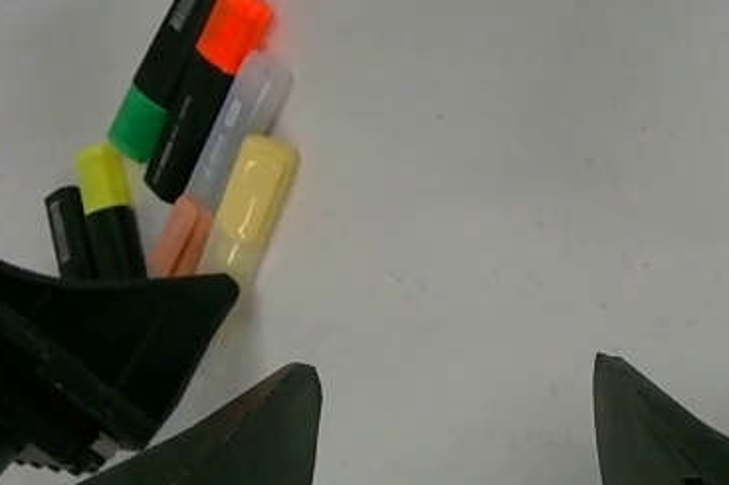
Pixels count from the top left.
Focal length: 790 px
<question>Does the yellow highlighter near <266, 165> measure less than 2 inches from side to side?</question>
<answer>yes</answer>
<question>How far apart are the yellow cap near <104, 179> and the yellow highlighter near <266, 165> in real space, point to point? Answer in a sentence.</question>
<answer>Going straight from the yellow cap near <104, 179> to the yellow highlighter near <266, 165> covers 4.3 inches.</answer>
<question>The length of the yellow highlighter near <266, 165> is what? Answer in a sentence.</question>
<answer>Tip to tip, the yellow highlighter near <266, 165> measures about 2.5 inches.</answer>
